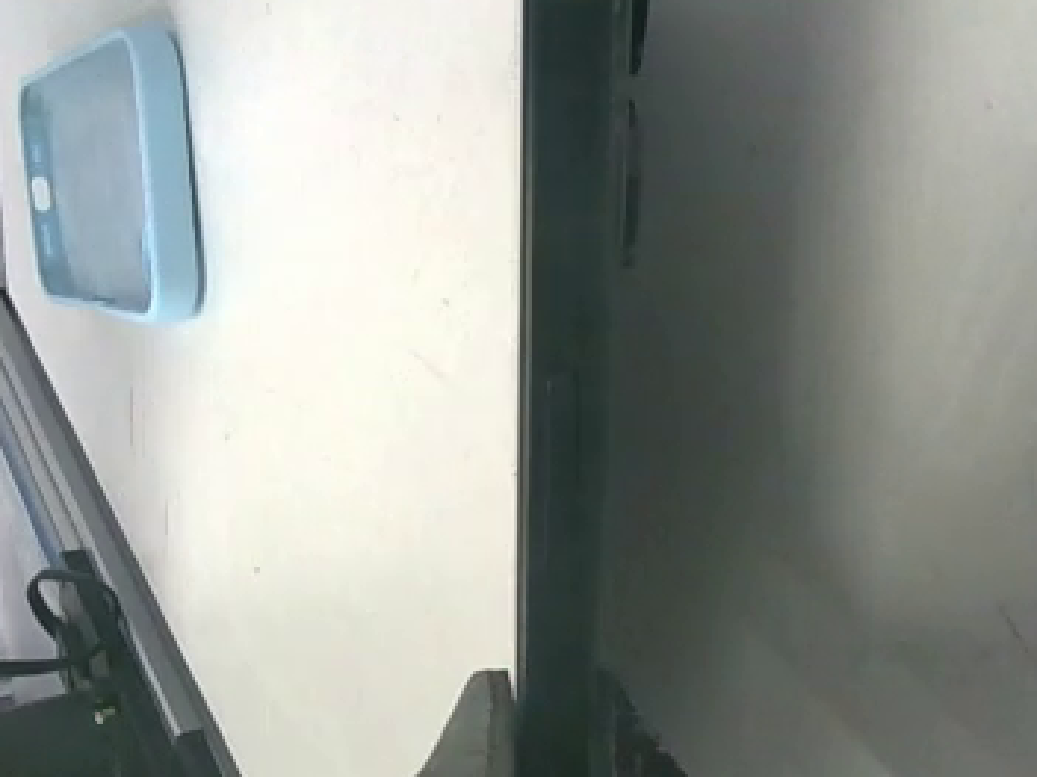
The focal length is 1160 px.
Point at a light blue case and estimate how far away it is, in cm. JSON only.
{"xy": [104, 116], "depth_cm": 35.0}
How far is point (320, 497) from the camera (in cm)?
26.4
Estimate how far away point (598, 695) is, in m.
0.133
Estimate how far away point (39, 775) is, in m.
0.420
